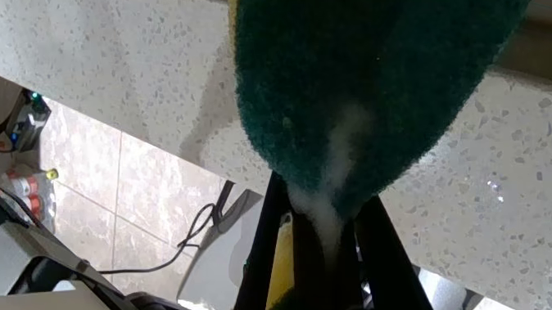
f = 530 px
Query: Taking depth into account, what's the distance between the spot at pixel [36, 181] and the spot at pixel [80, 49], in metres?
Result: About 1.659 m, straight-line.
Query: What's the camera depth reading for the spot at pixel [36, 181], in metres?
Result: Its depth is about 1.851 m.
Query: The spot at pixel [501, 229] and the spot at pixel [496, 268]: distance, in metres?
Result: About 0.020 m, straight-line.
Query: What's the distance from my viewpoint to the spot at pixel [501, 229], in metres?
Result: I'd estimate 0.240 m.
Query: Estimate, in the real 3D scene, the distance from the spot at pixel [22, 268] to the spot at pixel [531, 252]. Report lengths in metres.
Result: Roughly 0.436 m in a straight line.
